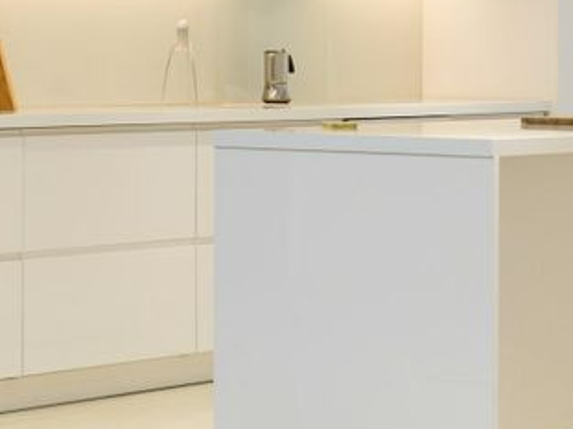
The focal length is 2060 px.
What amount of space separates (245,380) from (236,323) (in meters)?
0.14

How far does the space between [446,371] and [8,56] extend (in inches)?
110

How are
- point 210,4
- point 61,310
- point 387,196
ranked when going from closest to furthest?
point 387,196
point 61,310
point 210,4

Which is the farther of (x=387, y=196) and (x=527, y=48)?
(x=527, y=48)

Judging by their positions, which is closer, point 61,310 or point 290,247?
point 290,247

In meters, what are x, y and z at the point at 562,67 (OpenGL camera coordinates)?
(1.10, 0.59, -8.23)

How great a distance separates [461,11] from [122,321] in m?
2.60

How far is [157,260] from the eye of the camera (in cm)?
662

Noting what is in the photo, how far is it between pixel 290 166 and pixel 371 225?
0.91 feet

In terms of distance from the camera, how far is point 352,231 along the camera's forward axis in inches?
186

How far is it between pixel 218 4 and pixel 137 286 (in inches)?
60.2

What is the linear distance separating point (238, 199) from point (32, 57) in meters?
2.22

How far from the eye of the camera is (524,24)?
8254 millimetres

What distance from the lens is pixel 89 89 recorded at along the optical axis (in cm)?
720

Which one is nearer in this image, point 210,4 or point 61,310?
point 61,310

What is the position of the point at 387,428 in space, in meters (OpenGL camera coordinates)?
(0.23, -0.48, -4.68)

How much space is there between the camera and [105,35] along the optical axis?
724 cm

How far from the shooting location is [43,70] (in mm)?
7035

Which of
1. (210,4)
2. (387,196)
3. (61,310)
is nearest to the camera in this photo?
(387,196)

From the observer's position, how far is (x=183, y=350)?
22.1ft

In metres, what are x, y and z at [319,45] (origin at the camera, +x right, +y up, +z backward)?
(0.13, 0.67, -8.14)

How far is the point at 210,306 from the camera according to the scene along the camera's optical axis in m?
6.80

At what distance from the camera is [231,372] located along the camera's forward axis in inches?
196
